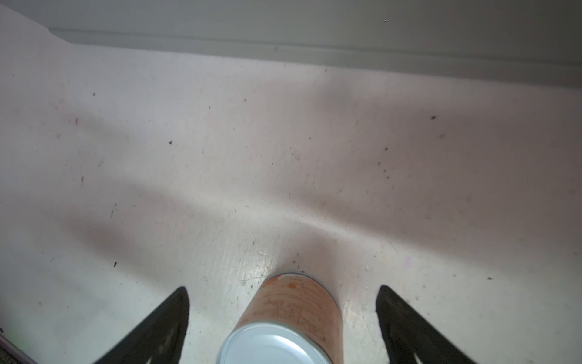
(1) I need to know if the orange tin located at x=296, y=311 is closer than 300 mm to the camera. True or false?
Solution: True.
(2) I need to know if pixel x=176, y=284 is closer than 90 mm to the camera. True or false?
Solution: False.
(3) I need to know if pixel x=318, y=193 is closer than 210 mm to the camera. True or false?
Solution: True.
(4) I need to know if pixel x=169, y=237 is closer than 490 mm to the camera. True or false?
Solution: True.
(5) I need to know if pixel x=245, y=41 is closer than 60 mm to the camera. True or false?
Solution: False.
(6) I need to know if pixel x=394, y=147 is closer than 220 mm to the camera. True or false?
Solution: True.
